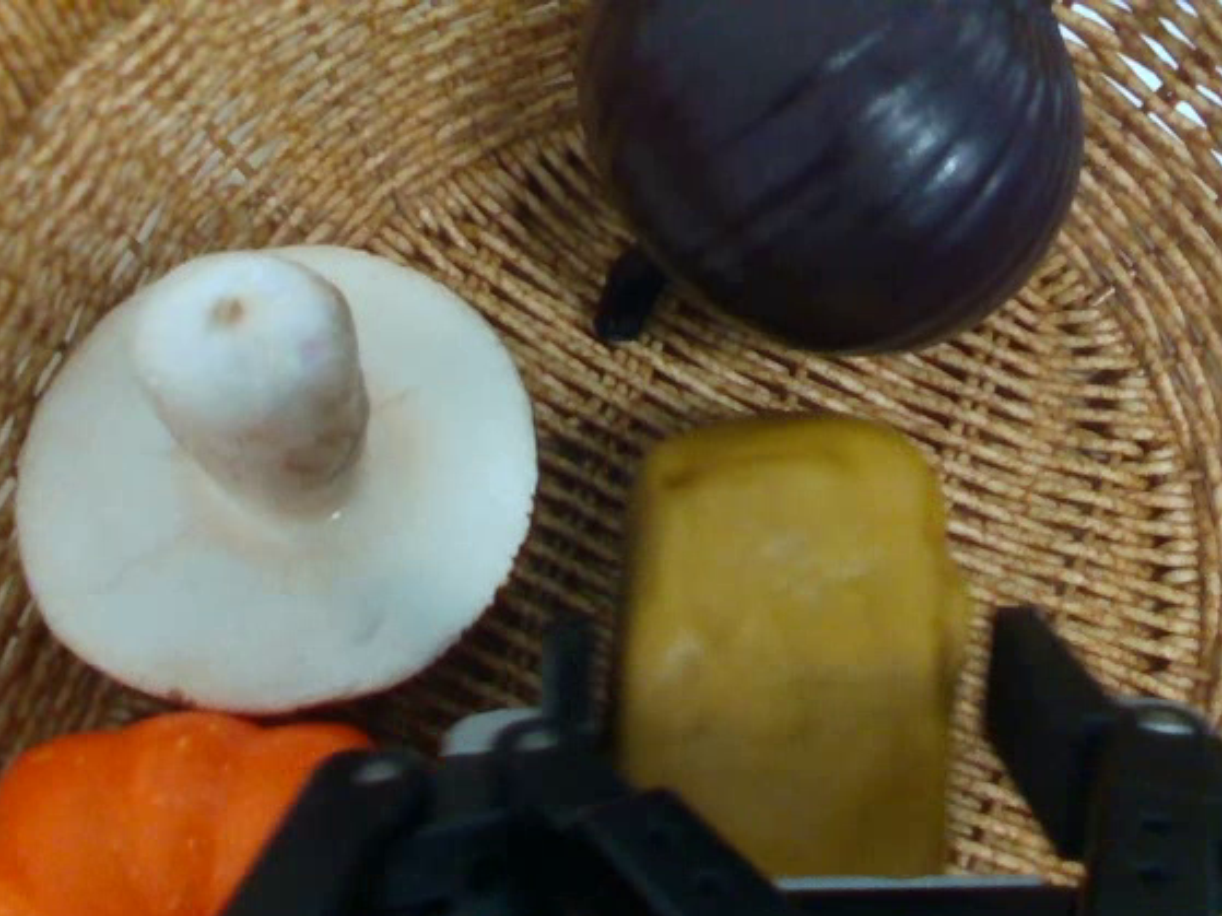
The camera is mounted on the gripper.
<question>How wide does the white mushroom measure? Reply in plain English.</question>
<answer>The physical width of the white mushroom comes out to 78 mm.</answer>
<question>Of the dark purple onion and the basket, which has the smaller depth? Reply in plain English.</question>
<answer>Between the dark purple onion and the basket, the lens is nearest to the dark purple onion.</answer>
